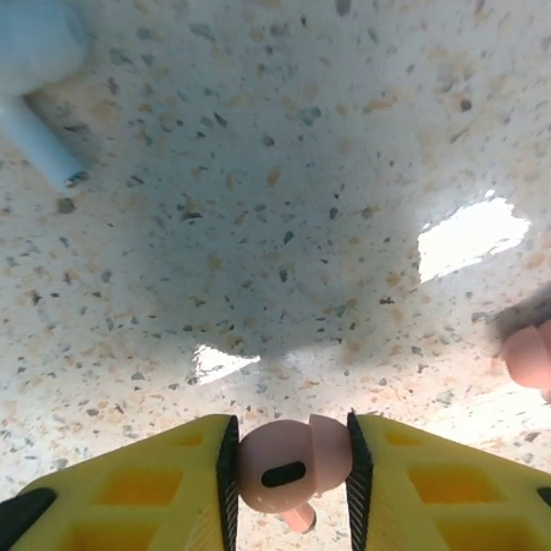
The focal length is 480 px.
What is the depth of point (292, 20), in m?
0.078
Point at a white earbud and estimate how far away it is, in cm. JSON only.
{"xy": [10, 56], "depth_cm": 7.1}
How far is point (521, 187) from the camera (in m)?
0.089
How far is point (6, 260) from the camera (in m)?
0.098
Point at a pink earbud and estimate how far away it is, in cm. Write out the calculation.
Location: (291, 459)
Opposite edges: (267, 512), (317, 414)
Span in pixels = sqrt((317 - 267)**2 + (512 - 414)**2) = 110 px
Actual span ~ 2.0 cm
Distance from the camera = focal length * actual span / span in pixels = 480 * 2.0 / 110 = 8.7 cm
